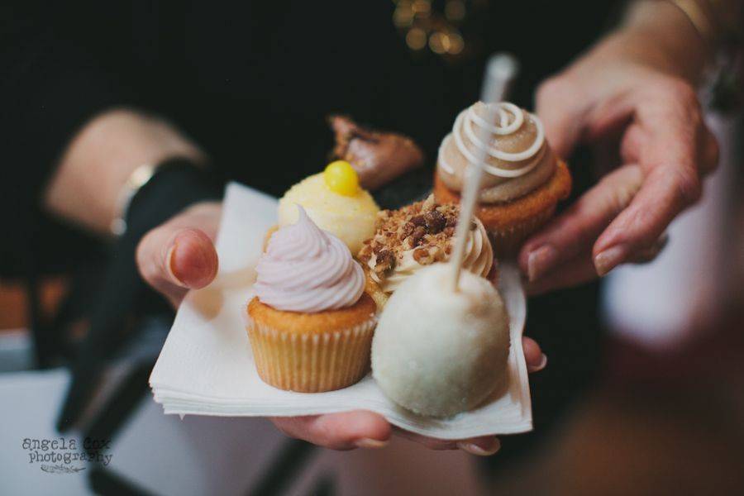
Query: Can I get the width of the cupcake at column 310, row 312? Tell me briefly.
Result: Best guess: 4.6 centimeters.
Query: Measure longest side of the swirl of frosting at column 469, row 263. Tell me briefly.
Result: close to 4.5 centimeters
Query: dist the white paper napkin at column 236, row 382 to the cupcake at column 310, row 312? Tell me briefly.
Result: 3.6 centimeters or so.
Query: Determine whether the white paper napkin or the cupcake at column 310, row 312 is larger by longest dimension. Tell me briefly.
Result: The white paper napkin is the larger one.
